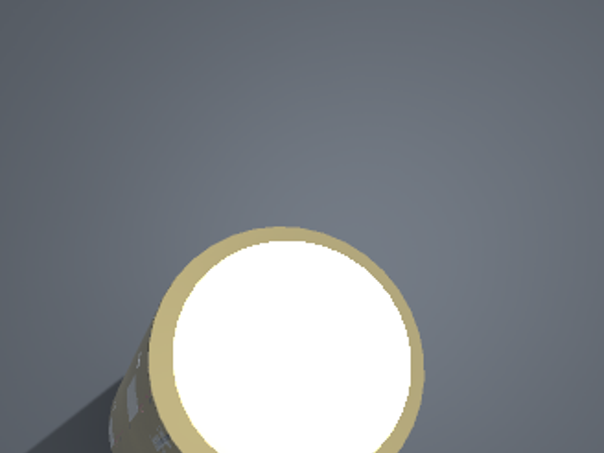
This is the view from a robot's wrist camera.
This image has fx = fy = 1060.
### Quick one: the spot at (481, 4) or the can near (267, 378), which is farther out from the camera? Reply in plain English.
The spot at (481, 4), I'd say.

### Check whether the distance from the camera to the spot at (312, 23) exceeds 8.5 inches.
yes

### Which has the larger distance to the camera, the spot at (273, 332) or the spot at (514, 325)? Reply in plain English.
The spot at (514, 325).

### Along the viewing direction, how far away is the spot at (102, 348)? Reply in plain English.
It's 12.6 inches away.

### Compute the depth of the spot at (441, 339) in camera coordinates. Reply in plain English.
Roughly 13.6 inches from the viewpoint.

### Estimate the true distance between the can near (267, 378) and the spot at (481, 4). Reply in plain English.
That's roughly 9.1 inches.

